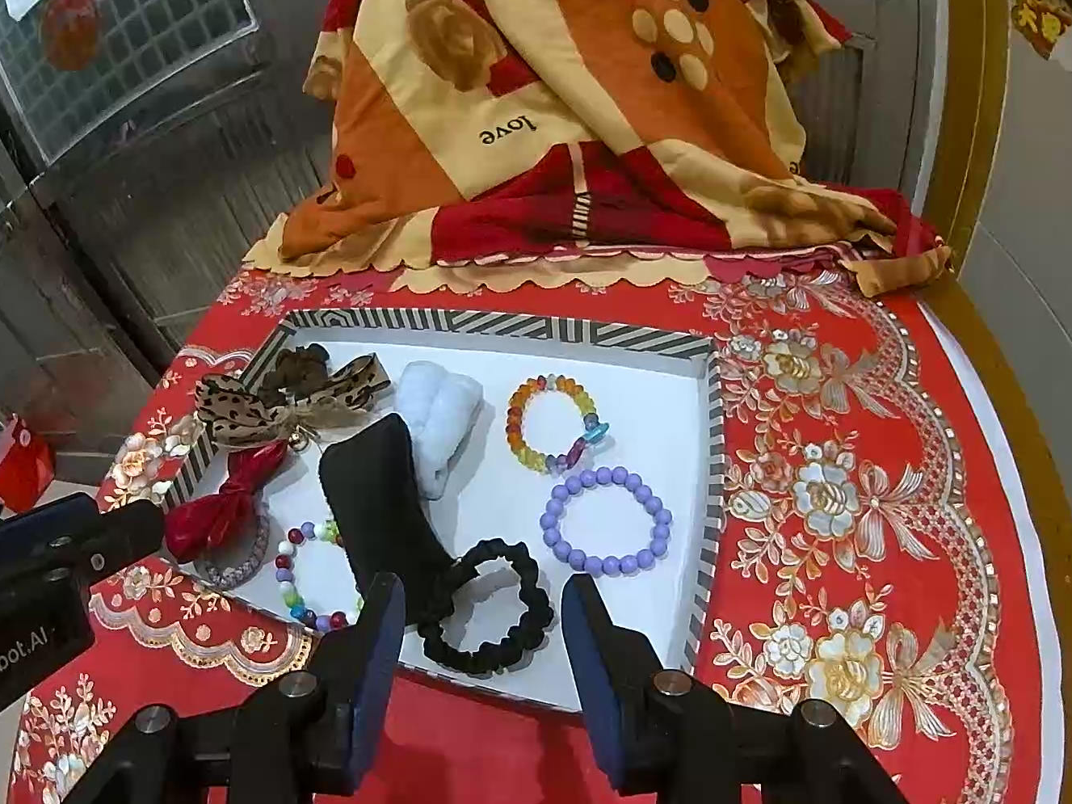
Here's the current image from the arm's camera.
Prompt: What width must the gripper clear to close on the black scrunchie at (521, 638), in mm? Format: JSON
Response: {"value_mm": 62}

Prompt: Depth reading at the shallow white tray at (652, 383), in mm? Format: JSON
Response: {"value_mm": 311}

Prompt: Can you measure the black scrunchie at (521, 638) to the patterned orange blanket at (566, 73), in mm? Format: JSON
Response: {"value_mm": 487}

